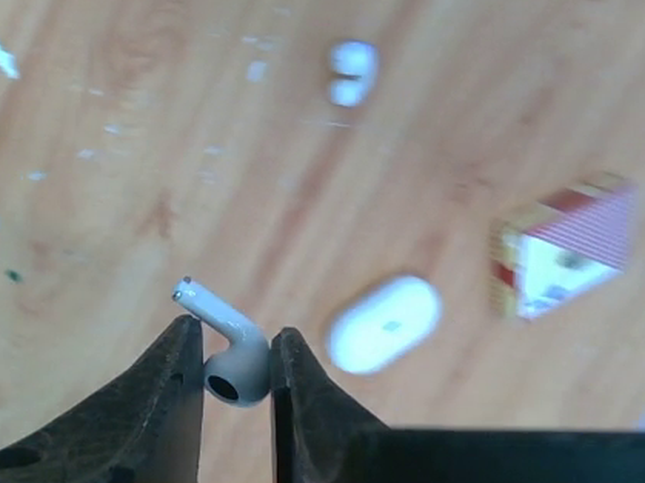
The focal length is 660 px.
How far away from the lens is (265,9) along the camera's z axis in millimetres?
275

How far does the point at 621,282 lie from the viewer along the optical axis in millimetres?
492

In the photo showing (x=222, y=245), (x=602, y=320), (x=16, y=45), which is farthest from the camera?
(x=602, y=320)

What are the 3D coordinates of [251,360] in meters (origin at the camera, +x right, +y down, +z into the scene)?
(-0.016, 0.026, 0.142)

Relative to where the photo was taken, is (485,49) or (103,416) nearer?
(103,416)

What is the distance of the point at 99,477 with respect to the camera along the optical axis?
62mm

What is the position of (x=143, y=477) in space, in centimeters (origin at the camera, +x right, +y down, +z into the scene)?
(-1.9, 2.5, 6.8)

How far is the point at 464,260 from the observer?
0.398 metres

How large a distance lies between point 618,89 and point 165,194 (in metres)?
0.279

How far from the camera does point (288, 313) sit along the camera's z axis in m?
0.346

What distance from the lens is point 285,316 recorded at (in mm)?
346

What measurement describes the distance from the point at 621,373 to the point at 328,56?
39.0 centimetres

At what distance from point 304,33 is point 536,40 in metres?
0.139

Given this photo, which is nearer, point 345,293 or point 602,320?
point 345,293

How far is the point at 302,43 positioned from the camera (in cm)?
28.9

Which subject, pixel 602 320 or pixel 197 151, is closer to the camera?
pixel 197 151

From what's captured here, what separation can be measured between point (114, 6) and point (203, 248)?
11.2cm

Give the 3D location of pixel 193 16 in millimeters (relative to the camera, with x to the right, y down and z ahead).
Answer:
(-52, -89, 259)

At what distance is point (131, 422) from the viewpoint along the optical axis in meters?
0.087

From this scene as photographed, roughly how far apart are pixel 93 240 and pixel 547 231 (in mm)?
255

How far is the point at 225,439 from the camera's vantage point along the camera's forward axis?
0.360 m

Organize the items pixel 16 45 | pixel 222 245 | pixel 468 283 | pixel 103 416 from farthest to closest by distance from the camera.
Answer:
pixel 468 283, pixel 222 245, pixel 16 45, pixel 103 416

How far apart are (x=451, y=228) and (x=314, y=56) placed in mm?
138
